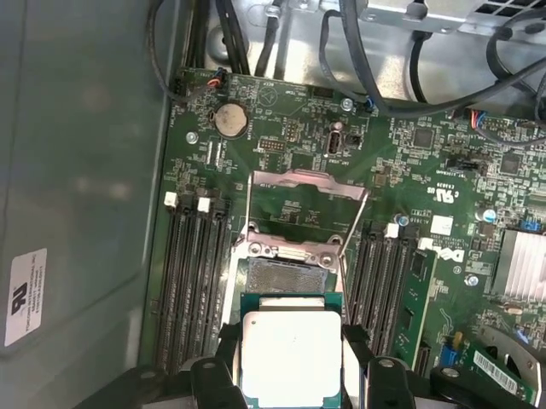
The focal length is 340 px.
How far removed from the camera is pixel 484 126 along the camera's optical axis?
215 millimetres

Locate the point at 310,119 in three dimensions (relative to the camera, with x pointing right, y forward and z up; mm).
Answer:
(24, 217, 57)

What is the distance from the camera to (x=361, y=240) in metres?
0.220

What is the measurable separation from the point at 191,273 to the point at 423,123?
0.180m

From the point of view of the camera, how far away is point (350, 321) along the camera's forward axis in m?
0.223

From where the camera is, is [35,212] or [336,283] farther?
[336,283]

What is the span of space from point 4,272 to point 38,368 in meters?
0.049

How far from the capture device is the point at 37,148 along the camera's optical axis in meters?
0.109

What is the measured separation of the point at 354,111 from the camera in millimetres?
216

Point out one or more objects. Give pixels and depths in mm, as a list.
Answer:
- cpu (292, 354): 141 mm
- open socket (281, 273): 221 mm

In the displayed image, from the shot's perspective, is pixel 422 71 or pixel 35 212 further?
pixel 422 71

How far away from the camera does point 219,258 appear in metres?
0.223

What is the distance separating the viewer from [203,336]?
22.8 centimetres

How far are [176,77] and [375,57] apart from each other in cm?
13.3

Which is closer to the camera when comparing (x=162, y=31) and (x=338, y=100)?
(x=162, y=31)

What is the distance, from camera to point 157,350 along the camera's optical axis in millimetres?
230

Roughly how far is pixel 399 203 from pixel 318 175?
8.3cm

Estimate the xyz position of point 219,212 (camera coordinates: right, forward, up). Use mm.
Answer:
(-32, 205, -2)
